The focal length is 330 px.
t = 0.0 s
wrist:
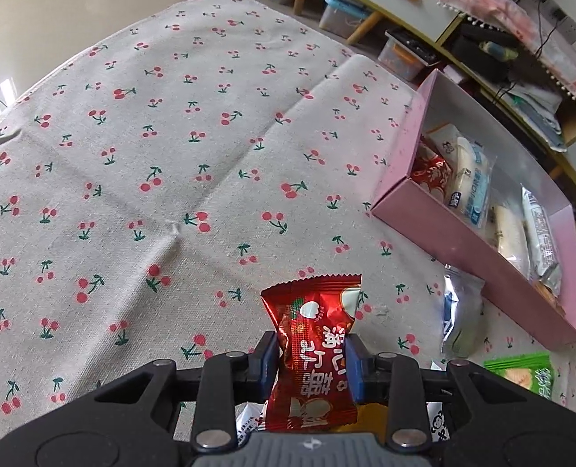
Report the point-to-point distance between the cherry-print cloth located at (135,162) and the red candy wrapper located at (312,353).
roughly 6.1 inches

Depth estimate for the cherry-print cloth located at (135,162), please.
roughly 7.6 inches

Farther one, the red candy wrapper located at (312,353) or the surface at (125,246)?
the surface at (125,246)

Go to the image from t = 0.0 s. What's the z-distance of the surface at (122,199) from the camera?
roughly 7.0 inches

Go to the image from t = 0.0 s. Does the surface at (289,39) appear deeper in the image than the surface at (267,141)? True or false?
true

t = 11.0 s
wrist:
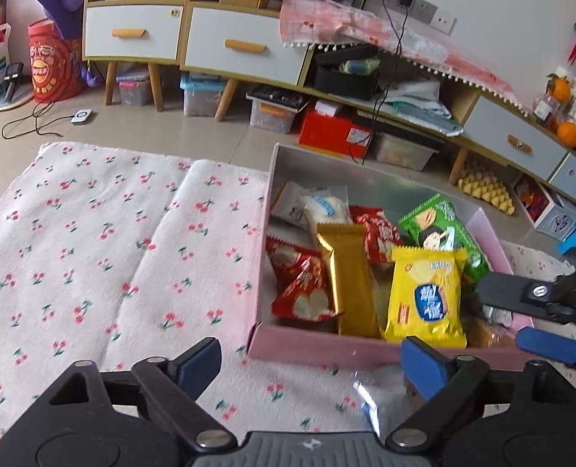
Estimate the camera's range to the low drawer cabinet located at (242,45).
roughly 33.1 inches

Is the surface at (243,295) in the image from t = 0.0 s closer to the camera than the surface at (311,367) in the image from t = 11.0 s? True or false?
true

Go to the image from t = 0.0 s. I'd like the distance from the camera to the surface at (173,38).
roughly 10.1 inches

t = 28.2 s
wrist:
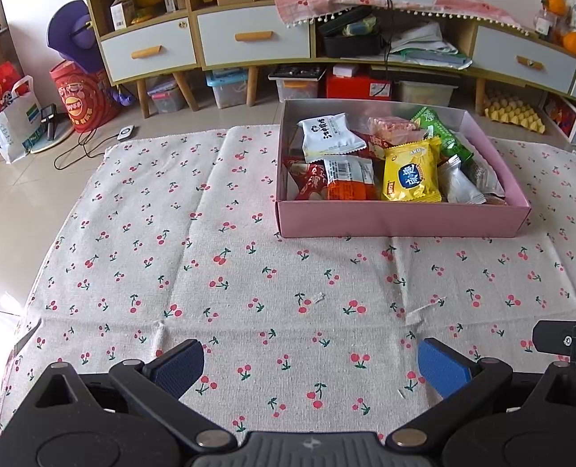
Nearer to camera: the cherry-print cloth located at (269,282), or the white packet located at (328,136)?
the cherry-print cloth

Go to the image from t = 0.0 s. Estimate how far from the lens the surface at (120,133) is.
roughly 7.8 inches

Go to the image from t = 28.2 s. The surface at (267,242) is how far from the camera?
roughly 11.8 inches

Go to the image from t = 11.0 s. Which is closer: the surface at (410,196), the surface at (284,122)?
the surface at (410,196)

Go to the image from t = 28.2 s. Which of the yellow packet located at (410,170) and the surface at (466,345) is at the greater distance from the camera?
the yellow packet located at (410,170)

